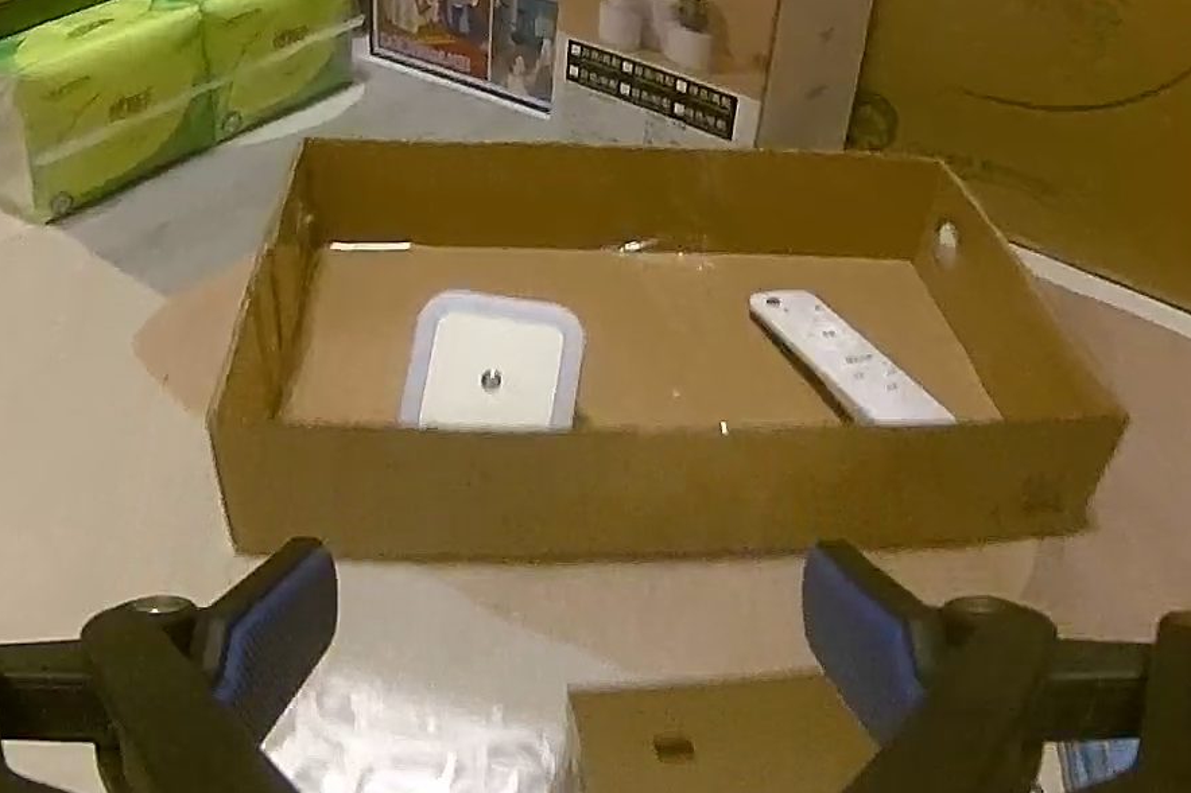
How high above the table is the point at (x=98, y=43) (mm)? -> Its height is 90 mm.
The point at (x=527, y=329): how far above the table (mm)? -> Its height is 52 mm.
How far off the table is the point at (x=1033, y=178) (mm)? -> Its height is 42 mm.
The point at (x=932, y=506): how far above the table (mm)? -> It's 23 mm up.
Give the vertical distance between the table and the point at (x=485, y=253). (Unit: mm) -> It's 0 mm up.
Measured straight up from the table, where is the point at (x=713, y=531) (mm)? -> Its height is 16 mm.
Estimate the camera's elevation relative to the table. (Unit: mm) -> The camera is at 272 mm.
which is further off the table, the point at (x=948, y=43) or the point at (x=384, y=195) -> It's the point at (x=948, y=43).
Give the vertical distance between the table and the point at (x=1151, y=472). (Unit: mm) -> Its height is 0 mm.
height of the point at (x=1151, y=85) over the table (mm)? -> Its height is 121 mm.
